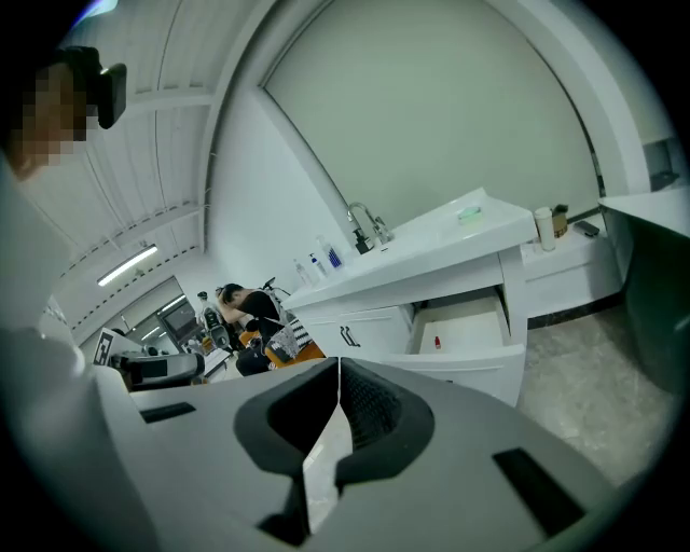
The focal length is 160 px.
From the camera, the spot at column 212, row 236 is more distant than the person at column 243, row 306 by one hundred forty-six centimetres.
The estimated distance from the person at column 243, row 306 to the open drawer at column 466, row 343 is one hundred forty-seven centimetres.
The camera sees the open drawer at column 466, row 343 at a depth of thirty-six centimetres.
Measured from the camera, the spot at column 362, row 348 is seventy-one centimetres away.
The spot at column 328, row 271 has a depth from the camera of one hundred six centimetres.
